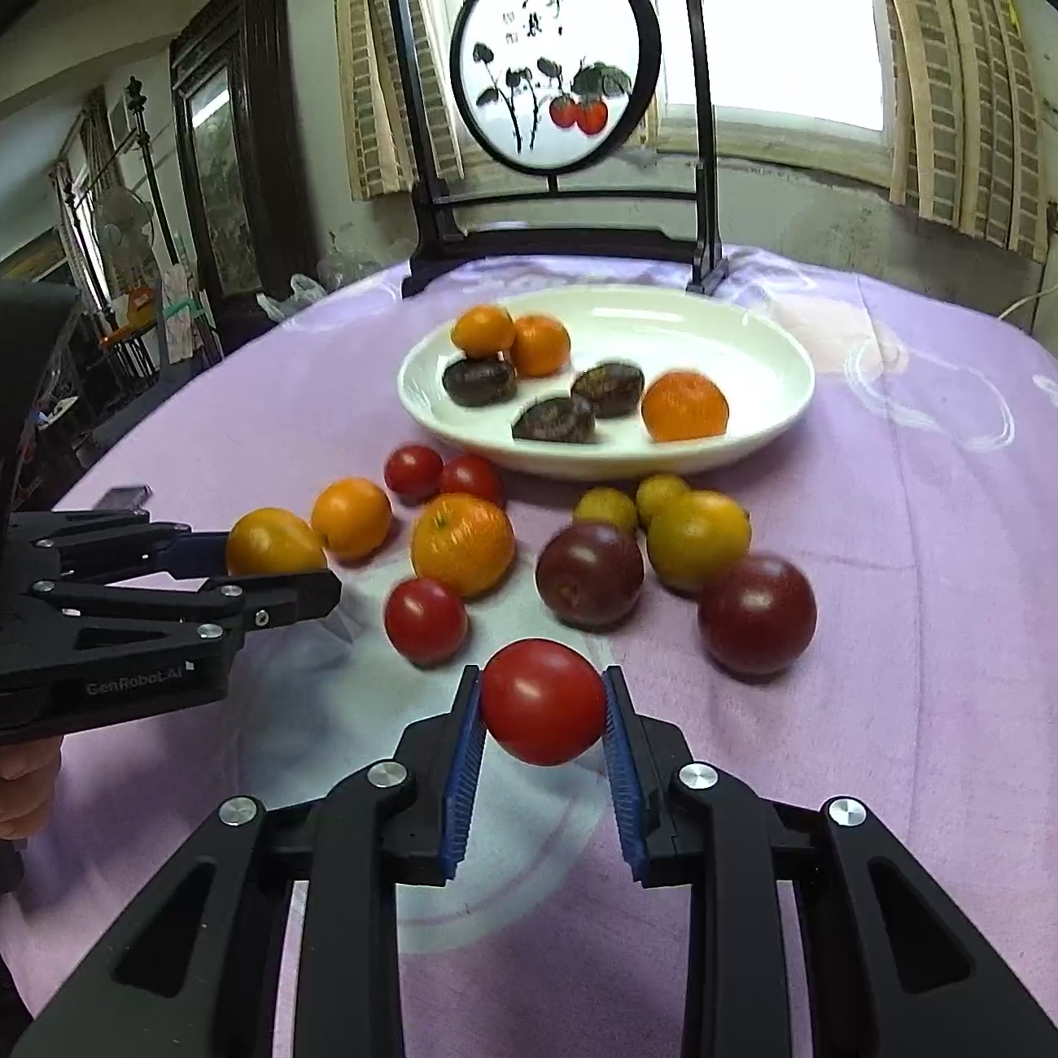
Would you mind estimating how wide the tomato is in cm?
2.8
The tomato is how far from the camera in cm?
10.2
